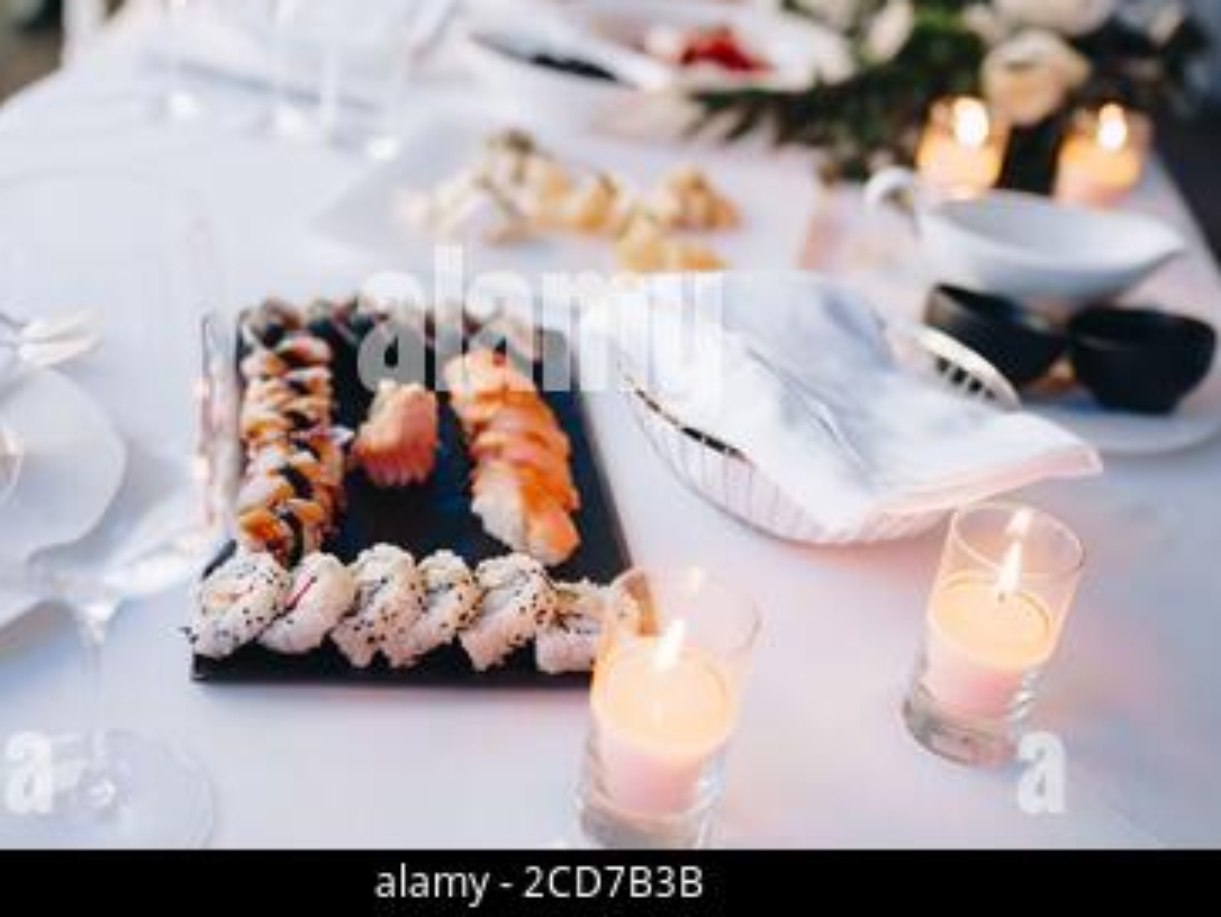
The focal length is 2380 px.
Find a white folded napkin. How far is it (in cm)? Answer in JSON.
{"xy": [838, 369], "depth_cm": 93.4}
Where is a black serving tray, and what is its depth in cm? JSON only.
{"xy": [440, 530], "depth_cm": 87.4}
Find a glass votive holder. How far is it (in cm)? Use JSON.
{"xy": [662, 706], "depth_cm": 76.0}
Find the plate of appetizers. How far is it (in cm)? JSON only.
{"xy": [575, 203], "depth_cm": 114.1}
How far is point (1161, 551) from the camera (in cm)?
92.8
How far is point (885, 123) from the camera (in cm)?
129.8
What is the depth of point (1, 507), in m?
0.72
